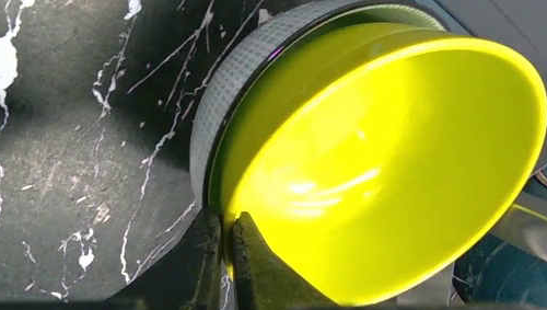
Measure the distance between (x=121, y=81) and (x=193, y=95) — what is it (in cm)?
3.1

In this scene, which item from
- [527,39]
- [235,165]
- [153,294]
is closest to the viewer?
[153,294]

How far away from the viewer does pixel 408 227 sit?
0.197 m

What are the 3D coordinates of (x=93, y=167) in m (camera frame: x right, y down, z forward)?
(-0.070, 0.005, 0.180)

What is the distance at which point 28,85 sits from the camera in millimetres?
155

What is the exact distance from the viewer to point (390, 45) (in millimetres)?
123

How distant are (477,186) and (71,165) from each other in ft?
0.505

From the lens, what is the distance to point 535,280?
0.724 feet

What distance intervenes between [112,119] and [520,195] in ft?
0.521

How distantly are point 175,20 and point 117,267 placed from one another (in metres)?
0.109

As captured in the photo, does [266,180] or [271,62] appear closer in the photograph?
[271,62]

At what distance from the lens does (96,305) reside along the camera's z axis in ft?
0.107

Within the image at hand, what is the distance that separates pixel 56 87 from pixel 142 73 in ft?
0.106

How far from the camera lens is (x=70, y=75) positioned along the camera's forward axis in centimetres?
16.2

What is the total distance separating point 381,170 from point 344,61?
0.090m

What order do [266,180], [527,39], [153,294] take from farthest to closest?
[527,39] → [266,180] → [153,294]

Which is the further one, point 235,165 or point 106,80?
point 106,80

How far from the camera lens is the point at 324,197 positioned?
0.665 feet

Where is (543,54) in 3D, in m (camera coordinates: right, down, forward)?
(0.140, -0.053, 0.259)

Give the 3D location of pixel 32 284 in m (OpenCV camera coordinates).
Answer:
(-0.097, 0.052, 0.182)

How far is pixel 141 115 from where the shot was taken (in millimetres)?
184

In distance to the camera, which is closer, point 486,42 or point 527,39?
point 486,42

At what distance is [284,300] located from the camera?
0.079 metres
